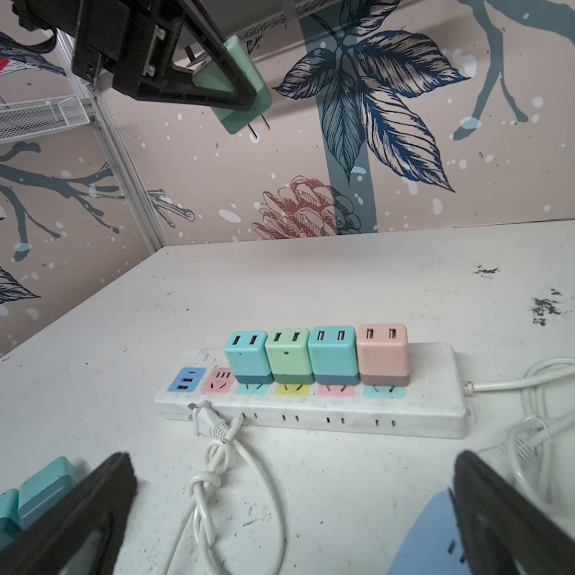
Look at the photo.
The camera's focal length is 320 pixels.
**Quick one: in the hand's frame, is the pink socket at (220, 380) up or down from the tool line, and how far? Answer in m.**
down by 0.154 metres

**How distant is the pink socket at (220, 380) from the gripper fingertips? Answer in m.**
0.264 metres

